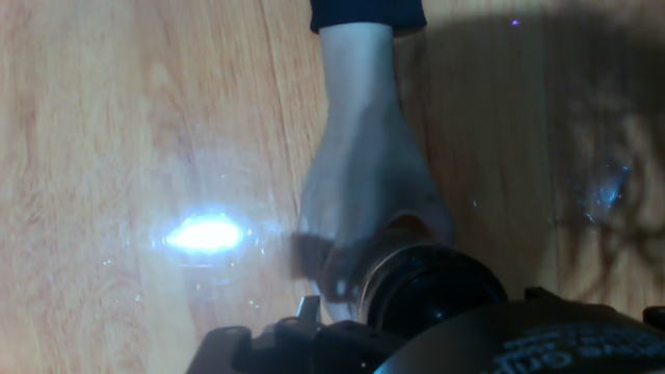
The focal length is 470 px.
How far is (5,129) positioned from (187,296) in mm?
148

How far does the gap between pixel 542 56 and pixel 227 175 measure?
8.96 inches

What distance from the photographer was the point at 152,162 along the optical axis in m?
0.292

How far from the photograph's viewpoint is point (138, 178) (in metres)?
0.291

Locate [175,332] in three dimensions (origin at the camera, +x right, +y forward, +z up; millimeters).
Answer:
(-103, 295, -90)

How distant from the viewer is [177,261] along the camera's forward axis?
295mm

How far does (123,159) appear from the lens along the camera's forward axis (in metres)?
0.290

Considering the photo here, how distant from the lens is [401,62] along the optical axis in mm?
312

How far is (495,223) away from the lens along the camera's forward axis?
0.321 meters

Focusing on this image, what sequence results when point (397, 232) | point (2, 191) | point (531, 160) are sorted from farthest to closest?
point (531, 160)
point (2, 191)
point (397, 232)

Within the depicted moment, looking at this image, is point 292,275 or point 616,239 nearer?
point 292,275

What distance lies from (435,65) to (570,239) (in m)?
0.152

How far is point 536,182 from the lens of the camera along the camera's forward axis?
1.062 feet

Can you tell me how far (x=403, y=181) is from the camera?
264 millimetres

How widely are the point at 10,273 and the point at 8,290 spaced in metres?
0.010

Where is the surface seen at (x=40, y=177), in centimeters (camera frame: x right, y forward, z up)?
(-18.1, 28.5, 0.7)

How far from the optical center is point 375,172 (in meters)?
0.261

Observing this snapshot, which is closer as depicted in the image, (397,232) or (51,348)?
(397,232)

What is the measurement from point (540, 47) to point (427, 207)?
0.149m

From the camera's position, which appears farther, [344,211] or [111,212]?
[111,212]

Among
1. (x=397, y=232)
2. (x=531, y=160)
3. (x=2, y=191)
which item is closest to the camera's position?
(x=397, y=232)

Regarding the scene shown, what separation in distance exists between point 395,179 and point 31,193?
0.716ft

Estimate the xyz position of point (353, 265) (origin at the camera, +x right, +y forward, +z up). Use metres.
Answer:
(0.008, 0.252, -0.041)
